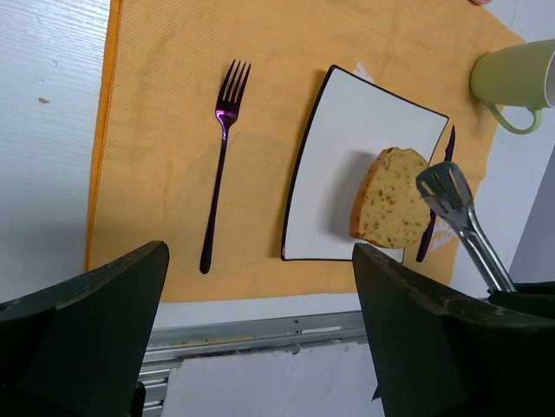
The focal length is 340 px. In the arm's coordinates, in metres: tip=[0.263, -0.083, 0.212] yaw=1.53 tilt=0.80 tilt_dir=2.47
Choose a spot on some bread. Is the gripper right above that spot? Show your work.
Bread: pixel (390, 200)
Where the gripper would land: (155, 180)
Offset right in the image ≈ 0.256 m
Offset up in the image ≈ -0.038 m
Image right, in the arm's axes = (cos(yaw), sin(yaw)) = (cos(1.53), sin(1.53)) = (0.041, 0.999)
Image up, in the arm's axes = (-sin(yaw), cos(yaw)) = (-0.999, 0.041)
Move = offset right · image right + offset up · image up = 0.256 · (0.041, 0.999) + (-0.038) · (-0.999, 0.041) = (0.048, 0.254) m
Goal = tip + move = (0.263, -0.083) + (0.048, 0.254) = (0.311, 0.171) m
Distance to move = √(0.048² + 0.254²) = 0.258 m
Lined up (within 0.02 m)? 0.258 ≥ 0.02, so no
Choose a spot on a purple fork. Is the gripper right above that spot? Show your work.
Purple fork: pixel (221, 166)
Where the gripper would land: (155, 180)
Offset right in the image ≈ 0.064 m
Offset up in the image ≈ 0.010 m
Image right, in the arm's axes = (cos(yaw), sin(yaw)) = (cos(1.53), sin(1.53)) = (0.041, 0.999)
Image up, in the arm's axes = (-sin(yaw), cos(yaw)) = (-0.999, 0.041)
Move = offset right · image right + offset up · image up = 0.064 · (0.041, 0.999) + 0.010 · (-0.999, 0.041) = (-0.007, 0.064) m
Goal = tip + move = (0.263, -0.083) + (-0.007, 0.064) = (0.256, -0.019) m
Distance to move = √((-0.007)² + 0.064²) = 0.064 m
Lined up (within 0.02 m)? 0.064 ≥ 0.02, so no
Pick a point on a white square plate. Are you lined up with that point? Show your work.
White square plate: pixel (338, 156)
Where the gripper would land: (155, 180)
Offset right in the image ≈ 0.203 m
Offset up in the image ≈ 0.012 m
Image right, in the arm's axes = (cos(yaw), sin(yaw)) = (cos(1.53), sin(1.53)) = (0.041, 0.999)
Image up, in the arm's axes = (-sin(yaw), cos(yaw)) = (-0.999, 0.041)
Move = offset right · image right + offset up · image up = 0.203 · (0.041, 0.999) + 0.012 · (-0.999, 0.041) = (-0.004, 0.203) m
Goal = tip + move = (0.263, -0.083) + (-0.004, 0.203) = (0.259, 0.120) m
Distance to move = √((-0.004)² + 0.203²) = 0.203 m
Lined up (within 0.02 m)? 0.203 ≥ 0.02, so no
